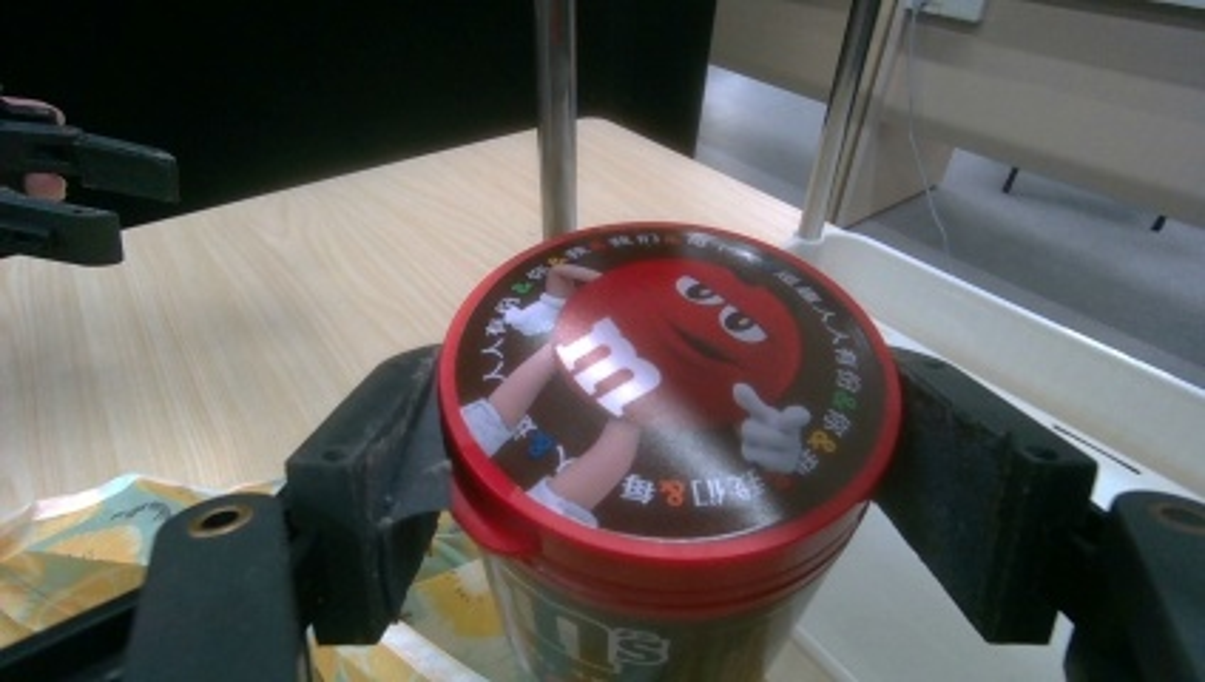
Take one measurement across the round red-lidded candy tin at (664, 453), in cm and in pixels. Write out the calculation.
Physical size ≈ 5.4 cm
Edge pixels: (453, 453), (890, 453)
Apparent size = 890 − 453 = 437 px
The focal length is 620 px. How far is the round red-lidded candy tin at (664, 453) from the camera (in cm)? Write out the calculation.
Distance from the camera = focal length × physical size / apparent size = 620 × 5.4 / 437 = 7.7 cm
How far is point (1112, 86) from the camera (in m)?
1.222
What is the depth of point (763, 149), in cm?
224.2
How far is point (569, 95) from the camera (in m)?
0.187
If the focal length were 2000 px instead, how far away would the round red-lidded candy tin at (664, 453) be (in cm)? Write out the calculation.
Distance from the camera = focal length × physical size / apparent size = 2000 × 5.4 / 437 = 24.7 cm
